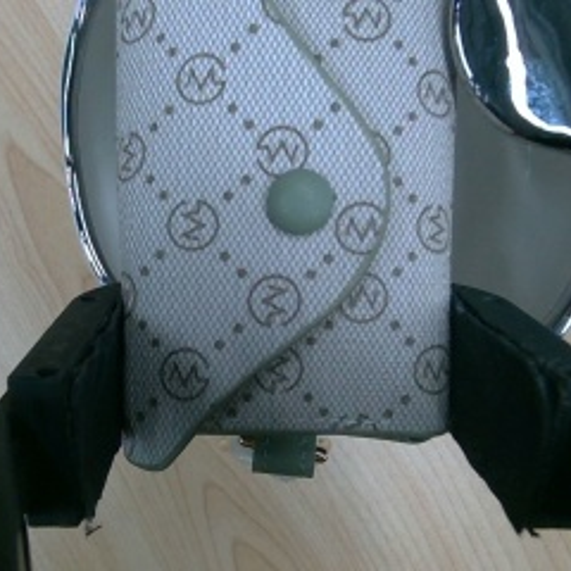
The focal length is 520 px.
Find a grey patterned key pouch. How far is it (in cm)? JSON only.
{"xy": [286, 98], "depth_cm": 8.1}
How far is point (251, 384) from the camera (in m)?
0.086
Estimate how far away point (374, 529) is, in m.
0.220
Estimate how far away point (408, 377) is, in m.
0.085
